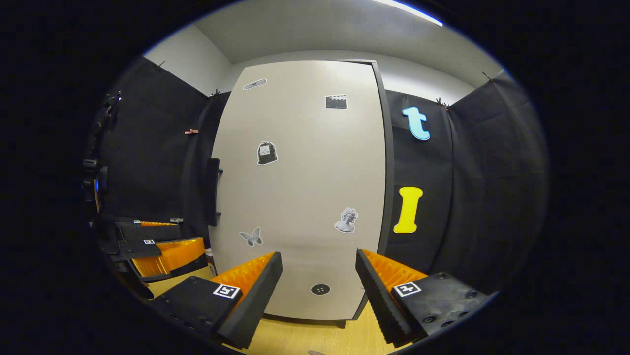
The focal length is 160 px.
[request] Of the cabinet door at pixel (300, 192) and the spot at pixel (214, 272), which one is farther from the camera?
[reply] spot at pixel (214, 272)
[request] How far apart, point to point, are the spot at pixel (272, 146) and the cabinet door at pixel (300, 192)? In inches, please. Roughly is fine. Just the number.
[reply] 5
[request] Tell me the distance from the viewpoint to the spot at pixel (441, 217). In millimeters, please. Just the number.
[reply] 700
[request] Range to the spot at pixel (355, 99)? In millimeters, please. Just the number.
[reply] 282
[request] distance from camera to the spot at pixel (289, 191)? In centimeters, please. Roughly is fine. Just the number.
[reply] 29
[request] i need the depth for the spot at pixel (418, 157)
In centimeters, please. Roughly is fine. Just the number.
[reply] 76
